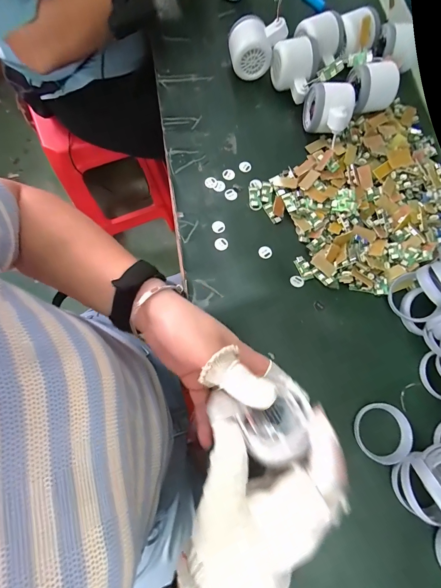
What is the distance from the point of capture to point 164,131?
43.8cm

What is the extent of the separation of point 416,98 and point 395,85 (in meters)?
0.071

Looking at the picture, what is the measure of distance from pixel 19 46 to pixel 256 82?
0.399m

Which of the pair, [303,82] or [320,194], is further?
[303,82]

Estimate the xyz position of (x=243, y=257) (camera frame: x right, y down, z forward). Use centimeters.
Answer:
(3.0, -4.7, 37.5)

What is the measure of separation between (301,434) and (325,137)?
1.397ft

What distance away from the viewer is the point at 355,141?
16.67 inches

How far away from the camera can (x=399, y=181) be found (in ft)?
1.329

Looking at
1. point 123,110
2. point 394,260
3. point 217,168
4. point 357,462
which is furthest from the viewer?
point 123,110

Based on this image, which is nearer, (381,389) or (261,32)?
(381,389)

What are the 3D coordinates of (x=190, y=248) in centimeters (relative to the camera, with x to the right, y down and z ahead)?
(-3.9, -5.9, 37.8)

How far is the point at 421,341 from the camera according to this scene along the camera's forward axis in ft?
1.155

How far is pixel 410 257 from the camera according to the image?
374 millimetres

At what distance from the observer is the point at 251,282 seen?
0.366m

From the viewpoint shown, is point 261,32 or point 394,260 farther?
point 261,32

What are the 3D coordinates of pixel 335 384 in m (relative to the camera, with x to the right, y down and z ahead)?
(0.139, 0.109, 0.352)

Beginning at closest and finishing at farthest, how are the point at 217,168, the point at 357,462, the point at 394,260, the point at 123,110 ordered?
the point at 357,462
the point at 394,260
the point at 217,168
the point at 123,110

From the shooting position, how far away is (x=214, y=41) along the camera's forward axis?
492 millimetres

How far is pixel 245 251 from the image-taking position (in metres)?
0.380

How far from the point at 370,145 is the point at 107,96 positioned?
0.590 meters

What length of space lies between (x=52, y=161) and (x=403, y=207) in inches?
33.15

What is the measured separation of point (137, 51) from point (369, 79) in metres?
0.459

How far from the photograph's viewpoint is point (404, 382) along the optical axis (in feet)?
1.125
